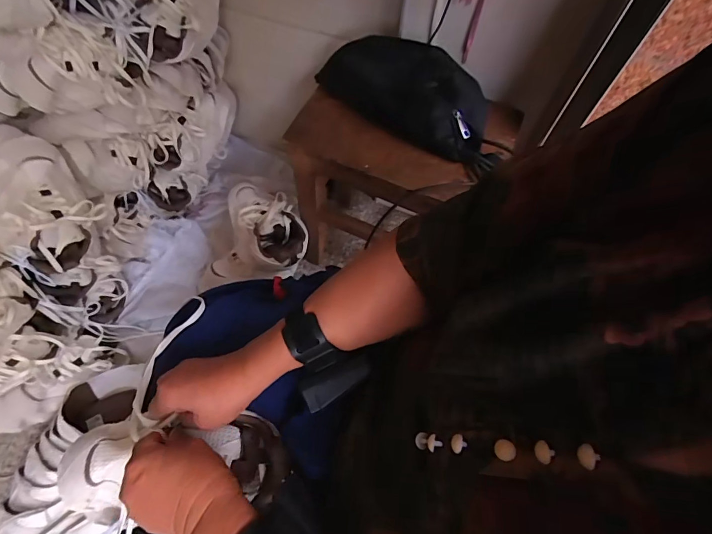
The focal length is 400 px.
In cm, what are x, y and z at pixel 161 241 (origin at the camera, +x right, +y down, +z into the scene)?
(-43.1, -5.7, 86.5)

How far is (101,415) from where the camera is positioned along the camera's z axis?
0.752m

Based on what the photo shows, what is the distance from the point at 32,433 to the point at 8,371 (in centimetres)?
23.0

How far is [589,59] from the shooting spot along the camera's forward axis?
0.561m

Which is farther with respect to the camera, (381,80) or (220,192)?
(220,192)

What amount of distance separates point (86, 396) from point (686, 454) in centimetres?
92.3

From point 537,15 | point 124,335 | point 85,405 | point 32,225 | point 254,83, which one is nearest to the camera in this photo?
point 537,15

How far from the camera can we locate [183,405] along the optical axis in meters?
0.354

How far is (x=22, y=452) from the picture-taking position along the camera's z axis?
76.9cm

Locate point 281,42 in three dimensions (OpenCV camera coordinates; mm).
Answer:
(-157, -468, 821)

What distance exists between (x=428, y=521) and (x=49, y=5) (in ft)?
2.500

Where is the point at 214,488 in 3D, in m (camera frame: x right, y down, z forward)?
(-0.112, 0.175, 0.312)

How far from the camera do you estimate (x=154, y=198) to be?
913 mm

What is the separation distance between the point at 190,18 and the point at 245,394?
0.640 meters

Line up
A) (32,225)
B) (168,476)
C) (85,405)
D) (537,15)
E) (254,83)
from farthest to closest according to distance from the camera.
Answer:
1. (254,83)
2. (85,405)
3. (32,225)
4. (537,15)
5. (168,476)

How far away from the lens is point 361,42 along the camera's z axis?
606mm

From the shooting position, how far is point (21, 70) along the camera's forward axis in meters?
0.564

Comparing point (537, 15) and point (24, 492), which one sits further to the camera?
point (24, 492)

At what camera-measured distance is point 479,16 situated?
1.850 ft

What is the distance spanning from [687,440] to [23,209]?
2.586 feet

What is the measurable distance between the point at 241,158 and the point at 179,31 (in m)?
0.409

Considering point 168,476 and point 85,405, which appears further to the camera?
point 85,405

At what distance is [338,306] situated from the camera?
0.363 m
